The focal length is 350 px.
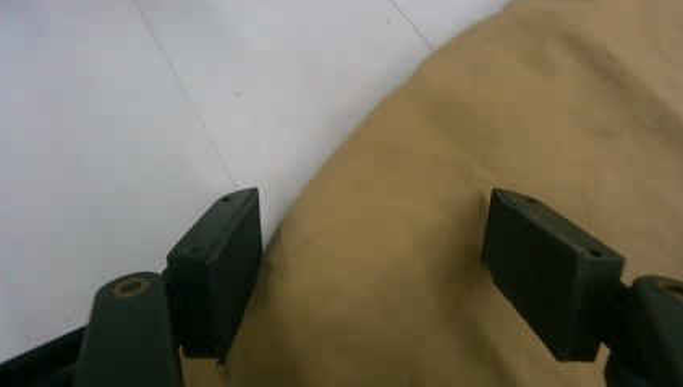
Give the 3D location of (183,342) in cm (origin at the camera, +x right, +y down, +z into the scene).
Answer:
(-3.0, 2.8, 6.6)

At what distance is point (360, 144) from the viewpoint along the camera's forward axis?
0.100m

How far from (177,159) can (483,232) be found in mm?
97

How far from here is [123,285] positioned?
0.062 metres

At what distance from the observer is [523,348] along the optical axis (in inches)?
3.39

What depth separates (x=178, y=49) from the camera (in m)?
0.131

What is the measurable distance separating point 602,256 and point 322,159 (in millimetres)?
82

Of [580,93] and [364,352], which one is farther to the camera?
[580,93]

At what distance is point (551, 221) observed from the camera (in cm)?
7.5

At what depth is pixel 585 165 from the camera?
12.2 cm

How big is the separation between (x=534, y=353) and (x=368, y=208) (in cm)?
5.4

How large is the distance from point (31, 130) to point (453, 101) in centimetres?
13.9

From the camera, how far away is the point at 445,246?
93 millimetres

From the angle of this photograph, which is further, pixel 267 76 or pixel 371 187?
pixel 267 76

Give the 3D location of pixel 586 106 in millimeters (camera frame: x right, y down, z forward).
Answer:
(91, -32, 129)

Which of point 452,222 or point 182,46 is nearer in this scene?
point 452,222

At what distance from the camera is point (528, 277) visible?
0.076m

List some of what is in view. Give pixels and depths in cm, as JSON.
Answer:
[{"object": "cloth", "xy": [484, 120], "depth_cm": 11.2}]
